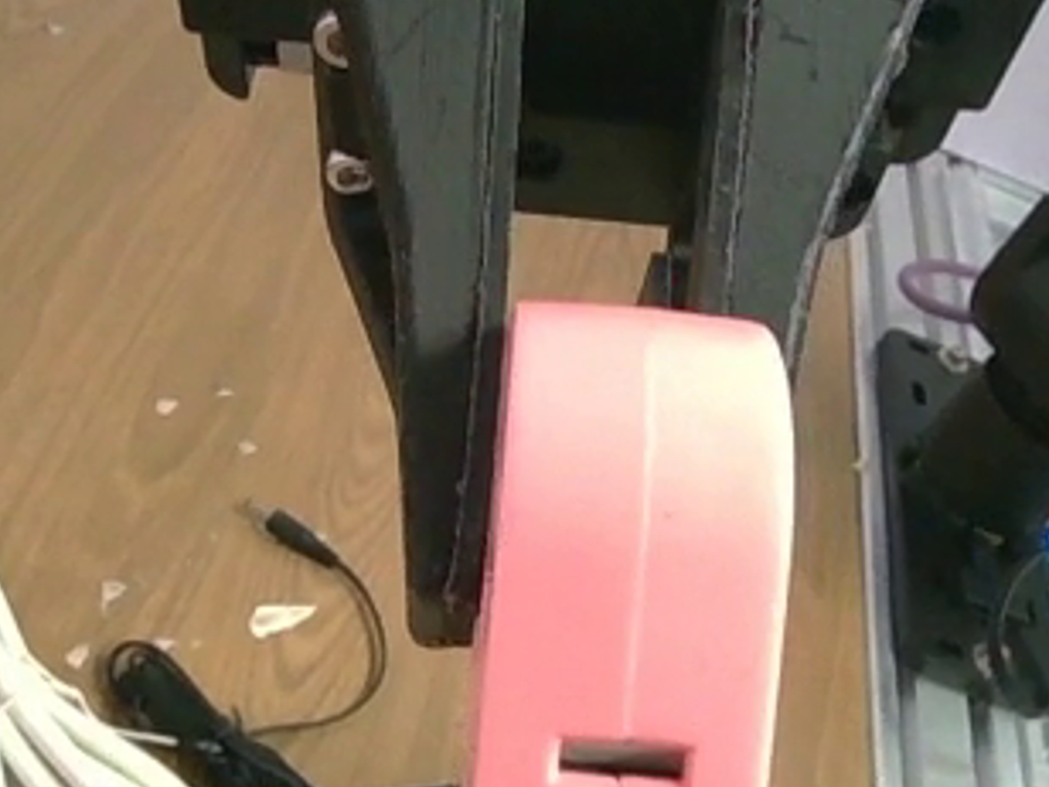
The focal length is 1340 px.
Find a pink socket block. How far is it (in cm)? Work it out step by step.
Location: (628, 666)
Opposite edges: (474, 753), (769, 782)
Apparent size = √((769 − 474)² + (782 − 753)²) = 296 px
Real size ≈ 1.7 cm
Depth = focal length × real size / apparent size = 1340 × 1.7 / 296 = 7.7 cm
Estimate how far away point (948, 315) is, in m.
0.675
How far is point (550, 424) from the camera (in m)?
0.080
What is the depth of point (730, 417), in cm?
8.1
